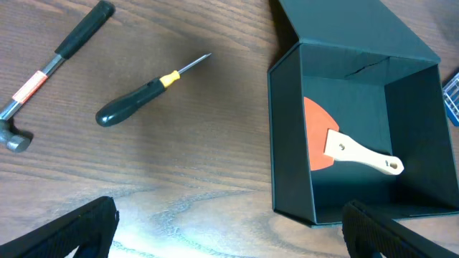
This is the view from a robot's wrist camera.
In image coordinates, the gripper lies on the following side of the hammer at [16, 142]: right.
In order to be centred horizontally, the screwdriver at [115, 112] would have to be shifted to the right.
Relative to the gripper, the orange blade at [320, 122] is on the right.
